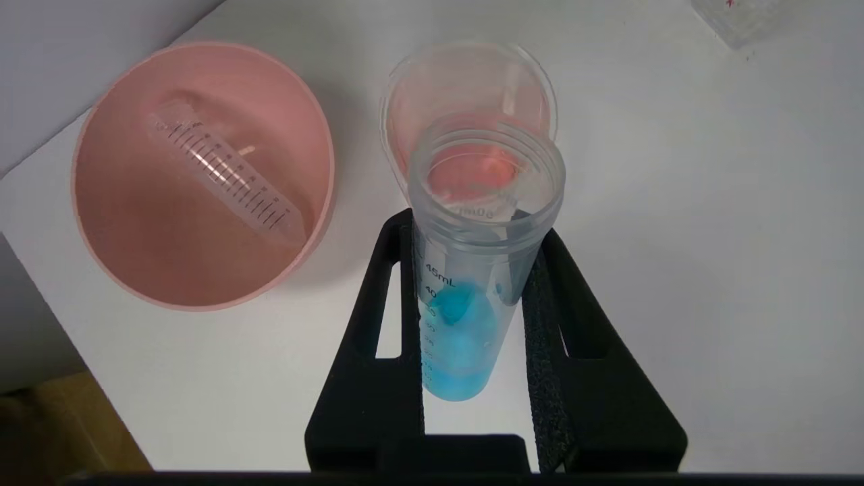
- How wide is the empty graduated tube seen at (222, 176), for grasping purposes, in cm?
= 2.7
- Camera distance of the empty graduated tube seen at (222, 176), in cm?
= 25.7
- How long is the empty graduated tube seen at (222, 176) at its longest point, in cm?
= 10.9
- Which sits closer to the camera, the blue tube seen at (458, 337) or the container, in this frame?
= blue tube
